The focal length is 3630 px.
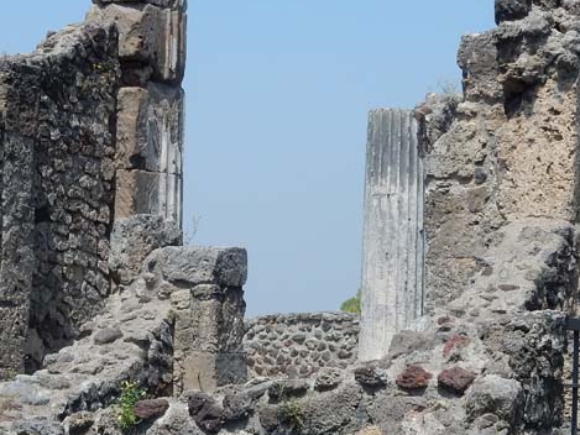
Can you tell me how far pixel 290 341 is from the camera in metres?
46.0

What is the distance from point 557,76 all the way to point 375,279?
54.4 feet

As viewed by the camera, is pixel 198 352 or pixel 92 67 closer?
pixel 198 352

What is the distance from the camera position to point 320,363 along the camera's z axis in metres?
45.3

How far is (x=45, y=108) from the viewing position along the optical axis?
2550cm

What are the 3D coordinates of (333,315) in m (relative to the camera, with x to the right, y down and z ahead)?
(0.55, 1.24, 45.86)

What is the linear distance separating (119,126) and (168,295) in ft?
21.2

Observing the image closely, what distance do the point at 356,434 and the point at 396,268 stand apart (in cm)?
2325

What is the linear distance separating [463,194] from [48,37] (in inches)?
293

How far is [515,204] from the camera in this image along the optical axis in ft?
64.9

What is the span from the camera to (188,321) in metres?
21.6

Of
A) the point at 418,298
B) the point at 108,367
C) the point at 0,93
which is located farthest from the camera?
the point at 418,298

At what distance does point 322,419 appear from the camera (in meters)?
12.6

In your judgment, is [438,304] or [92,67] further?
[92,67]

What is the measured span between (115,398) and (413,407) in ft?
17.7

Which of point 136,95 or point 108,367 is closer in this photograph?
point 108,367

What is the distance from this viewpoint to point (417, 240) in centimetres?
3578

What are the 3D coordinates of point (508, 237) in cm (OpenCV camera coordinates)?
(112, 10, 1862)

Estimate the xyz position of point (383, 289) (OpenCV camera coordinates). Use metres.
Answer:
(0.93, 0.72, 36.02)

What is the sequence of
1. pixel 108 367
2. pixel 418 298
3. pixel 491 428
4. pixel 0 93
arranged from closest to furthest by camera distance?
pixel 491 428 → pixel 108 367 → pixel 0 93 → pixel 418 298

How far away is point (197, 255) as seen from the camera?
21.7 metres

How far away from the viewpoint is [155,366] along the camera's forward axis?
20.3 metres

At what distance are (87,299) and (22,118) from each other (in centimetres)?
254
